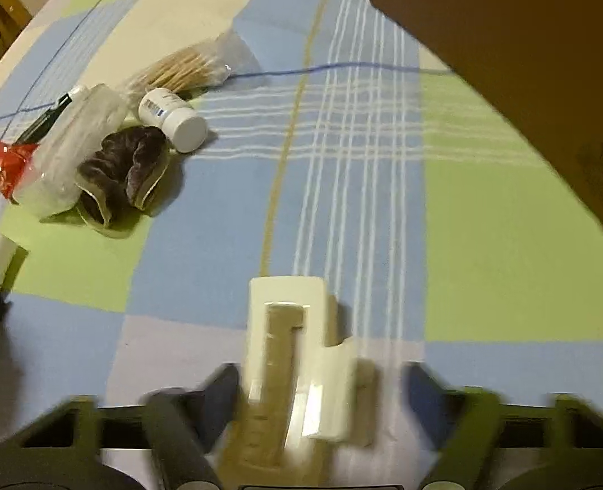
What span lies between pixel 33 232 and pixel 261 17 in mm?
238

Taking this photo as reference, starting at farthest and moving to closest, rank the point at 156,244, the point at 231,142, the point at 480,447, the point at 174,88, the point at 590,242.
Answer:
the point at 174,88, the point at 231,142, the point at 156,244, the point at 590,242, the point at 480,447

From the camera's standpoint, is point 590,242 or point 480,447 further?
point 590,242

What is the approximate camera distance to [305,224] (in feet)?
0.68

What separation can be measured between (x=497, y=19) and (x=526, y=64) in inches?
1.11

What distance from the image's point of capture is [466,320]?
0.17m

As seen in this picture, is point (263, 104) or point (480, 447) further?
point (263, 104)

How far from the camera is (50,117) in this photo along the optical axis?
292mm

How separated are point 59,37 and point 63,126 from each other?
0.801ft

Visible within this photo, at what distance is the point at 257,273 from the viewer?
0.650 feet

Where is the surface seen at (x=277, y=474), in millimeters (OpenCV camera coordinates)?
(-8, 73, 120)

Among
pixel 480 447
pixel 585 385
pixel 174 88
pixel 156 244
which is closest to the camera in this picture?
pixel 480 447

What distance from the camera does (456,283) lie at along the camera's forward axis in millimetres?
178

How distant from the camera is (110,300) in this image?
20.6 cm

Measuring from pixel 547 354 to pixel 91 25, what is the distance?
49.9 centimetres

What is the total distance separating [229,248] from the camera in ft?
0.68

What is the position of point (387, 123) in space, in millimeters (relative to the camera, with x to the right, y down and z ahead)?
(48, -70, 230)

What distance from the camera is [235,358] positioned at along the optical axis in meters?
0.18

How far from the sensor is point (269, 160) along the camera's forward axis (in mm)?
231

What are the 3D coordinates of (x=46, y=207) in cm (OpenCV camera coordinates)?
(-15.7, -2.5, 22.3)

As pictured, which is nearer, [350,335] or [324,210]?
[350,335]

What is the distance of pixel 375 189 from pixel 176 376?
13.2 cm

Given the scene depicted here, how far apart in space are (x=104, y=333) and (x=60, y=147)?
0.12 meters
